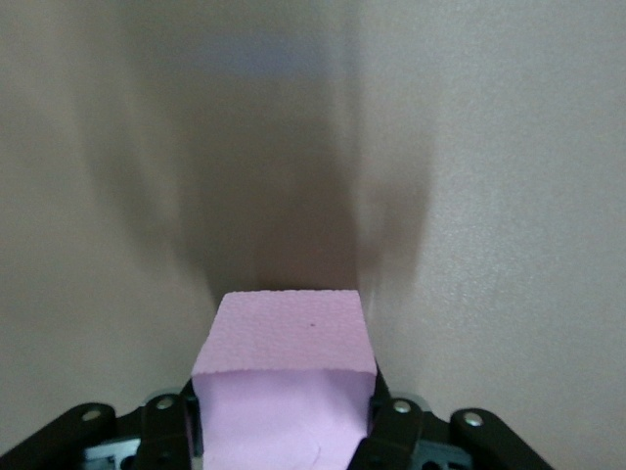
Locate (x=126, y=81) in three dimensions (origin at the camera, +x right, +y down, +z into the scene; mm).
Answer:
(-76, -63, 151)

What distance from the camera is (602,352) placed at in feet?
0.523

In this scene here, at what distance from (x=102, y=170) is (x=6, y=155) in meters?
0.047

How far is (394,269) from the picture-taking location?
161mm

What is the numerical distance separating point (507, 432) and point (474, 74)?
0.114 metres

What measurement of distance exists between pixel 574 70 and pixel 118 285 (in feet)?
0.687

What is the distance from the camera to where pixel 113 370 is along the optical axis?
8.08 inches

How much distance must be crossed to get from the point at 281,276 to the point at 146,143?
0.081m

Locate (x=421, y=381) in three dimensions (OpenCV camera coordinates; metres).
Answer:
(0.050, 0.067, 0.178)

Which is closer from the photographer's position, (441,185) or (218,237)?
(441,185)

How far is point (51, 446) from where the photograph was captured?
93 mm

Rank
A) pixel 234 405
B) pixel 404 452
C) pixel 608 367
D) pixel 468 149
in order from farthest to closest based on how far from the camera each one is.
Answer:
pixel 608 367 → pixel 468 149 → pixel 234 405 → pixel 404 452

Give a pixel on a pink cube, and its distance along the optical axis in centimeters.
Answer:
[284, 377], 11.6 centimeters

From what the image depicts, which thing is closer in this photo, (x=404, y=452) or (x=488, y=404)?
(x=404, y=452)

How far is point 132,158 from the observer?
0.532ft

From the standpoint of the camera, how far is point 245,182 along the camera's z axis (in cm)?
15.8

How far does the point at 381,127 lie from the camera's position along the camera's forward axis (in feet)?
0.469

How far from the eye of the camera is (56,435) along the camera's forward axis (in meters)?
0.097
